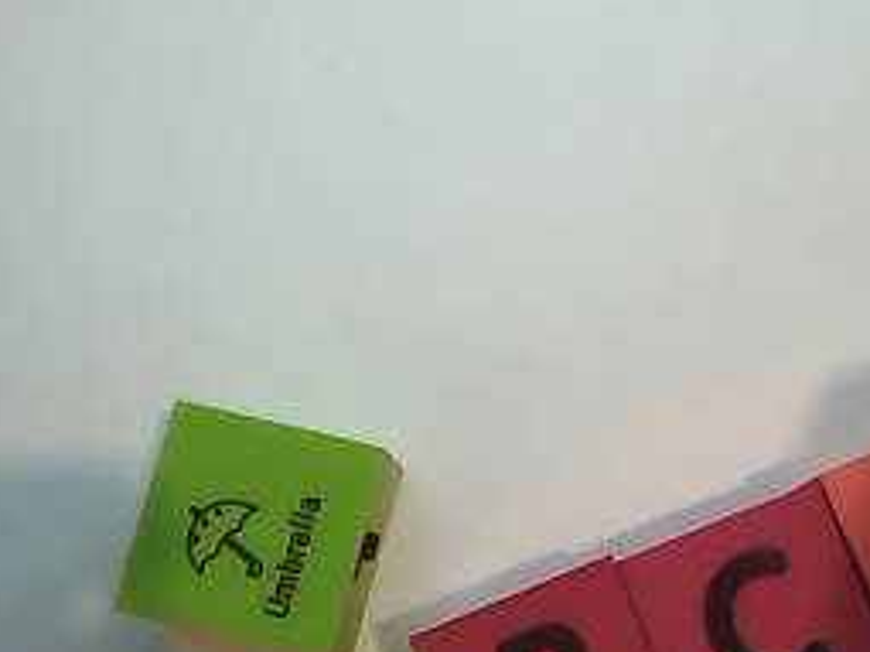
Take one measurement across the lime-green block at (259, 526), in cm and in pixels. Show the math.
Physical size ≈ 4.9 cm
Edges: (234, 633), (284, 424)
Apparent size = √((284 - 234)² + (633 - 424)²) = 215 px
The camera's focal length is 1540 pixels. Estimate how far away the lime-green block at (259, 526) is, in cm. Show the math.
Depth = focal length × physical size / apparent size = 1540 × 4.9 / 215 = 35.1 cm
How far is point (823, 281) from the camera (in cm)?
42.8
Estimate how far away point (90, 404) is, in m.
0.421
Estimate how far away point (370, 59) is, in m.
0.446
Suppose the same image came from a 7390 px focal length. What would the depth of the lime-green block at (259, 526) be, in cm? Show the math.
Depth = focal length × physical size / apparent size = 7390 × 4.9 / 215 = 168.4 cm
